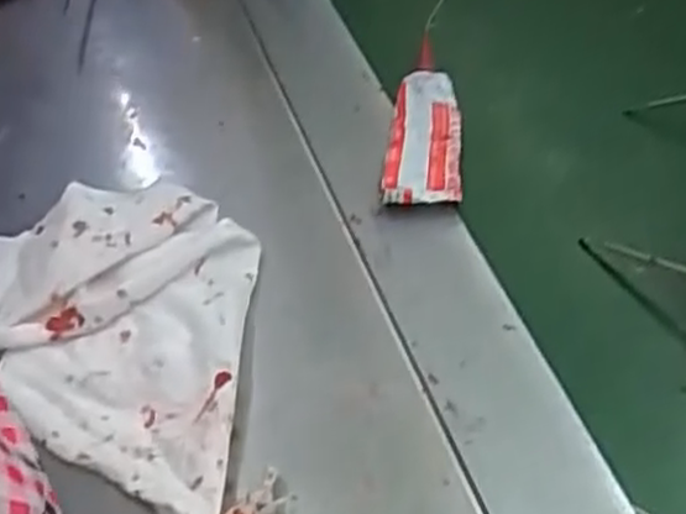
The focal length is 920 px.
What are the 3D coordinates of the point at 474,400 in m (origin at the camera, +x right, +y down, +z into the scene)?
(0.051, 0.056, 0.360)

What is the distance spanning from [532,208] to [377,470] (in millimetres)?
154

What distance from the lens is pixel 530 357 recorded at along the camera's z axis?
367mm

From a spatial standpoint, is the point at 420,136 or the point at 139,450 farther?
the point at 420,136

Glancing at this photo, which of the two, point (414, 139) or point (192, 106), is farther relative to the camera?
point (192, 106)

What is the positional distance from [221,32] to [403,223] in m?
0.185

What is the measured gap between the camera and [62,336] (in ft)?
1.286

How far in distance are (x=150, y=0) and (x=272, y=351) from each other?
0.915 feet

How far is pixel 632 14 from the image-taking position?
20.97 inches

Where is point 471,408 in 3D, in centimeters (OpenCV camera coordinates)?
(5.0, 5.9, 35.9)

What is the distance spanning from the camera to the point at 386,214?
1.398 ft

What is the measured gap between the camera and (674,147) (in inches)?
16.68

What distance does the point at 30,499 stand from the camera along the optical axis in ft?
0.647

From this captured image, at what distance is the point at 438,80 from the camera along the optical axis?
1.497ft

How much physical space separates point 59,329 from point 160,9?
0.814ft

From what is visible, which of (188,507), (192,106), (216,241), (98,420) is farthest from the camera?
(192,106)

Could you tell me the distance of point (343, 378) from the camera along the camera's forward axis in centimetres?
37.6

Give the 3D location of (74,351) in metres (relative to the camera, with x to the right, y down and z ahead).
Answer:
(-0.112, 0.039, 0.387)

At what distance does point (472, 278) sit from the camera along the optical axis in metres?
0.398

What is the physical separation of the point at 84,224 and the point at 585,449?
9.10 inches

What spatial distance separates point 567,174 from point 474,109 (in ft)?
0.205

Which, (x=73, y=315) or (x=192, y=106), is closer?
(x=73, y=315)

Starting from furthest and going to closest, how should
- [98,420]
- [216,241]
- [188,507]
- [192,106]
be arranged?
[192,106]
[216,241]
[98,420]
[188,507]
